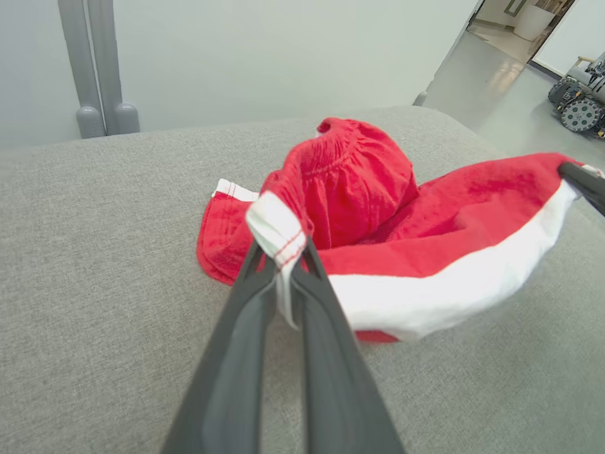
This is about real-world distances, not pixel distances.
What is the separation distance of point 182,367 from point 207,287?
5.7cm

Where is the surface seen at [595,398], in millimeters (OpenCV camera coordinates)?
(267, 156, 295)

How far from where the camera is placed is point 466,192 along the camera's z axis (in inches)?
8.69

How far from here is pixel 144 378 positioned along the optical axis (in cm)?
17.4

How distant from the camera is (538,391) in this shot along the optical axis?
27.2cm

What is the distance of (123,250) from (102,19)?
446mm

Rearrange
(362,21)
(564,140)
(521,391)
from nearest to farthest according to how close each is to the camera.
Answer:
(521,391) → (362,21) → (564,140)

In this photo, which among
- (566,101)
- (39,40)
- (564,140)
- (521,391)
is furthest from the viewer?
(566,101)

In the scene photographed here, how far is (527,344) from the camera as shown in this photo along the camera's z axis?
297 mm

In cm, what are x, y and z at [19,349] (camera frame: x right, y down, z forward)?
(-16.2, 7.1, 16.0)

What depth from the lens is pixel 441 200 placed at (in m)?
0.215

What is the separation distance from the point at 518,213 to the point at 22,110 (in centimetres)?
68.2

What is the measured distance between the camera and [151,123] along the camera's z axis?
0.612 m

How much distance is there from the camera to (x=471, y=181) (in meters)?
0.226

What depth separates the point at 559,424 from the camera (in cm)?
26.3

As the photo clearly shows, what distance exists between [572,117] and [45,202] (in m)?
3.309

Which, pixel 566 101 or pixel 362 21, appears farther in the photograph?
pixel 566 101

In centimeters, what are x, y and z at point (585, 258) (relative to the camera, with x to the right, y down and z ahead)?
(37.5, 4.1, 43.4)

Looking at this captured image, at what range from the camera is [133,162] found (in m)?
0.292

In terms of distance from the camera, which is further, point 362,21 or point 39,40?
point 362,21

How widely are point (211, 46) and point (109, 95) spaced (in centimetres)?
21.3

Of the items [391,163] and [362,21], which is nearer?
[391,163]

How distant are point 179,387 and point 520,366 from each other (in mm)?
279
